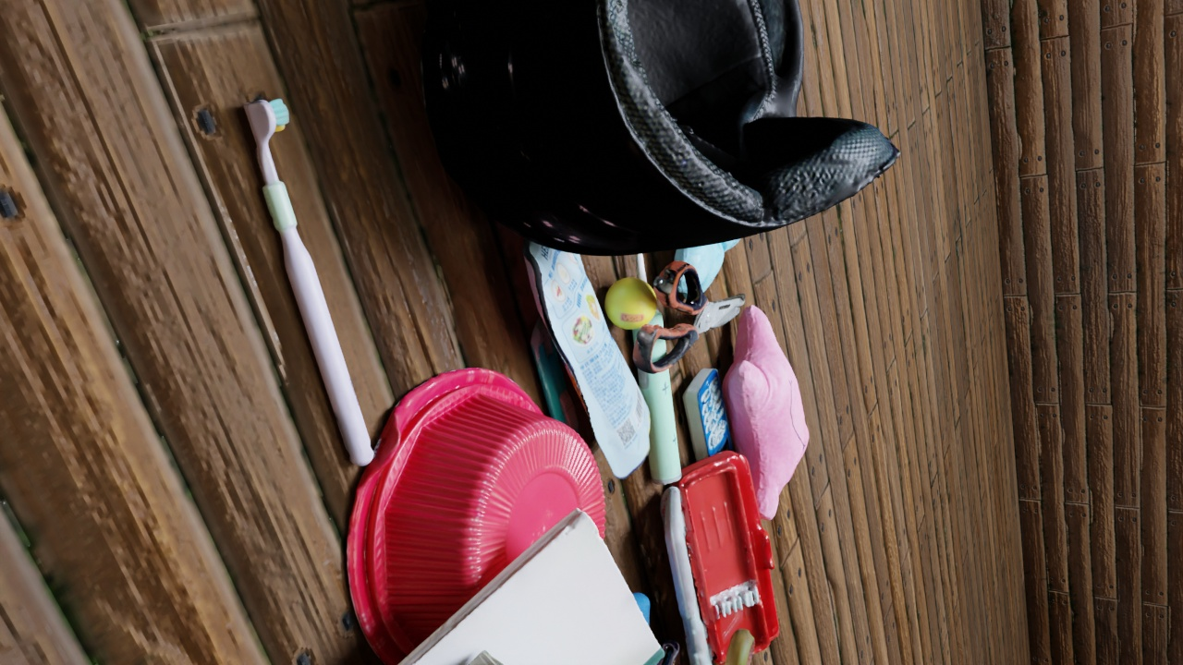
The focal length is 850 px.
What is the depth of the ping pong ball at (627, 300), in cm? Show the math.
Opposite edges: (604, 304), (657, 304)
Actual size parallel to the image plane: about 4.1 cm
Size in the image = 657 - 604 = 53 px
Depth = focal length * actual size / size in the image = 850 * 4.1 / 53 = 65.8 cm
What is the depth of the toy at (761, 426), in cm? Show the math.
Opposite edges: (738, 323), (778, 508)
Actual size parallel to the image plane: about 18.7 cm
Size in the image = sqrt((778 - 738)^2 + (508 - 323)^2) = 189 px
Depth = focal length * actual size / size in the image = 850 * 18.7 / 189 = 84.1 cm
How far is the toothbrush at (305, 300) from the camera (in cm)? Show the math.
Opposite edges: (261, 99), (354, 465)
Actual size parallel to the image plane: about 18.8 cm
Size in the image = sqrt((354 - 261)^2 + (465 - 99)^2) = 378 px
Depth = focal length * actual size / size in the image = 850 * 18.8 / 378 = 42.3 cm
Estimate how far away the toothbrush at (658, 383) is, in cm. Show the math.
Opposite edges: (638, 255), (667, 484)
Actual size parallel to the image plane: about 18.8 cm
Size in the image = sqrt((667 - 638)^2 + (484 - 255)^2) = 231 px
Depth = focal length * actual size / size in the image = 850 * 18.8 / 231 = 69.2 cm
